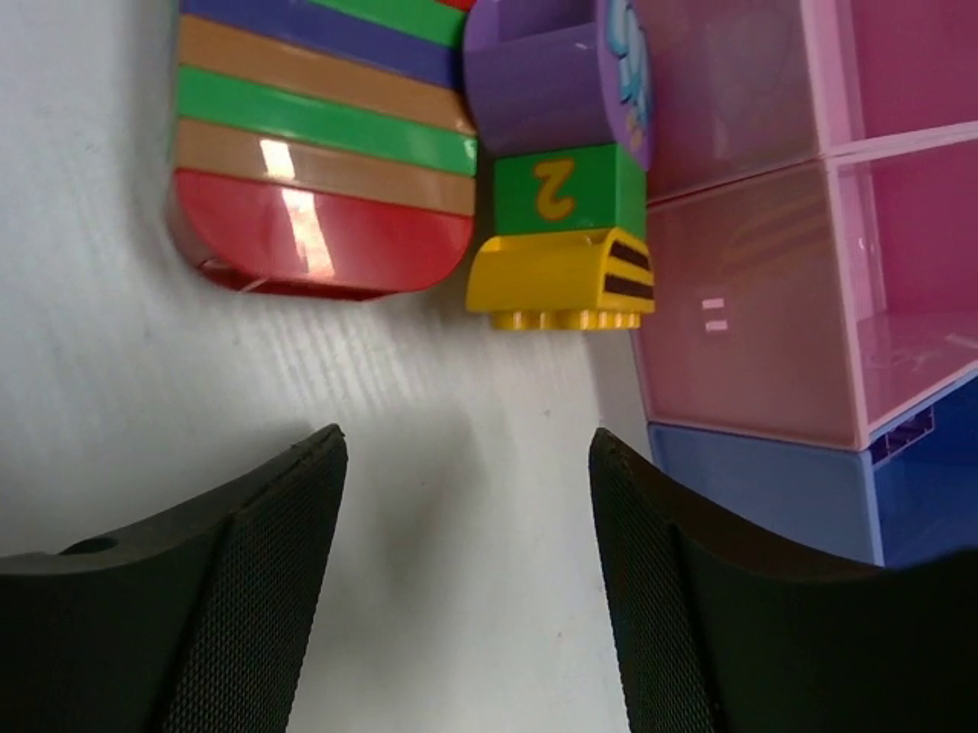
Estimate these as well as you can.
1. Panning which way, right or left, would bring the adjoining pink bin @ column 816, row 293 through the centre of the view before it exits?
right
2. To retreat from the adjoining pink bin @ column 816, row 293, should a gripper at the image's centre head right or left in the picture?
left
